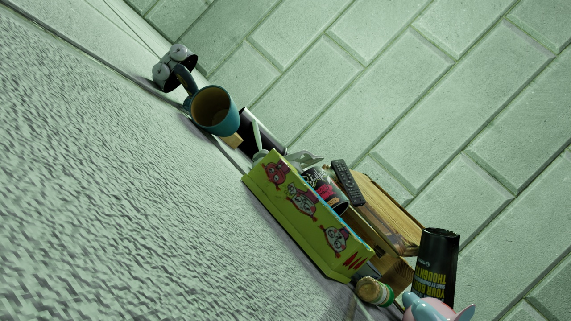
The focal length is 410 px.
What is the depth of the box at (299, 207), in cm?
66.7
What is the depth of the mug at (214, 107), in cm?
80.9
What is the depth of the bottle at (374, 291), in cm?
69.7
